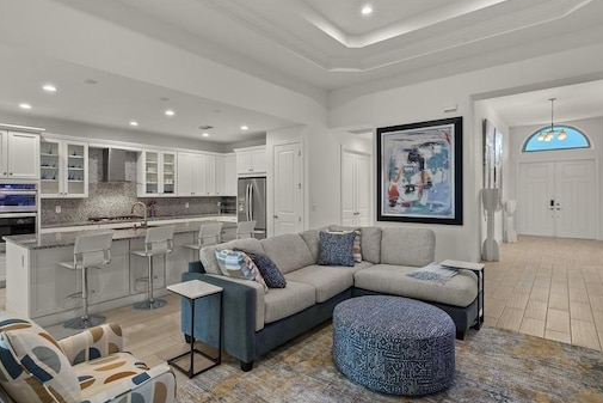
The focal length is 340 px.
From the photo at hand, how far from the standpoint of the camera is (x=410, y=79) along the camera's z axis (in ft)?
17.1

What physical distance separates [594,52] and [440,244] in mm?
2799

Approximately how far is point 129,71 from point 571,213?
36.2ft

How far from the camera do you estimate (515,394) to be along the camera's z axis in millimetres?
2396

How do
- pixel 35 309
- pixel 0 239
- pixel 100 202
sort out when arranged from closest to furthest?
pixel 35 309
pixel 0 239
pixel 100 202

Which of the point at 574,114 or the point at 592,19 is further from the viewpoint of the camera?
the point at 574,114

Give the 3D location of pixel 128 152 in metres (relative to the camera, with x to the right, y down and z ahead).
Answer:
(-3.53, -0.99, 6.82)

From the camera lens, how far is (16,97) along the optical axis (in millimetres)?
4219

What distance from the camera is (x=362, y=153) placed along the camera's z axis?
23.9 feet

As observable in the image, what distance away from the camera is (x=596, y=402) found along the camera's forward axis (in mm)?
2326

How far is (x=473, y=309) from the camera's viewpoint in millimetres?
3389

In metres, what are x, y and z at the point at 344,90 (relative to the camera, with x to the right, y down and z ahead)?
(0.72, -1.90, 5.92)

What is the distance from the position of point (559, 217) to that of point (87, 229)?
1144cm

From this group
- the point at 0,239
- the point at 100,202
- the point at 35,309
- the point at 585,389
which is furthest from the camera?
the point at 100,202

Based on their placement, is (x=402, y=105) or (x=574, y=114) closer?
(x=402, y=105)

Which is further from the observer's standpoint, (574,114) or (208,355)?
(574,114)

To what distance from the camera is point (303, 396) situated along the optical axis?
231 centimetres

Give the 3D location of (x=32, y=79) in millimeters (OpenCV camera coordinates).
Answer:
(-2830, -1281, 3474)

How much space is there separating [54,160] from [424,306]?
20.0ft

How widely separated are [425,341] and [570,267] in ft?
17.8

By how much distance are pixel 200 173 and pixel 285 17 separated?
486 cm

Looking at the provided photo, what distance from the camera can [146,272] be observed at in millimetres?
4414

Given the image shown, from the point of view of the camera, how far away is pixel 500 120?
8948 millimetres
